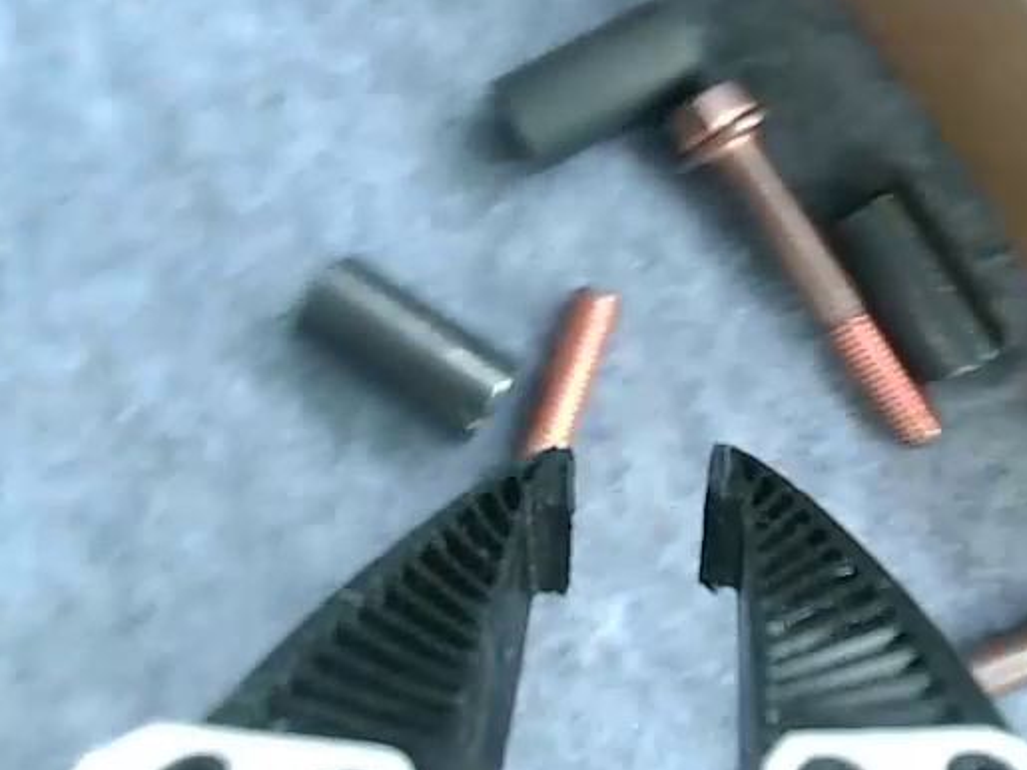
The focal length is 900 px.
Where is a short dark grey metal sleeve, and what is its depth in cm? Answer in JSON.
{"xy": [405, 346], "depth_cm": 14.5}
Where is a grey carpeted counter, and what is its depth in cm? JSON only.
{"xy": [226, 22], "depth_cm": 16.0}
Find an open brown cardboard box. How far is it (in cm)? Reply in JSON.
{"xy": [982, 84], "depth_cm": 15.1}
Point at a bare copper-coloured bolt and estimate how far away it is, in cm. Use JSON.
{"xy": [567, 368], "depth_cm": 15.7}
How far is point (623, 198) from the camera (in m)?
0.167
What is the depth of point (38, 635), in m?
0.151
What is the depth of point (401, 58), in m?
0.164
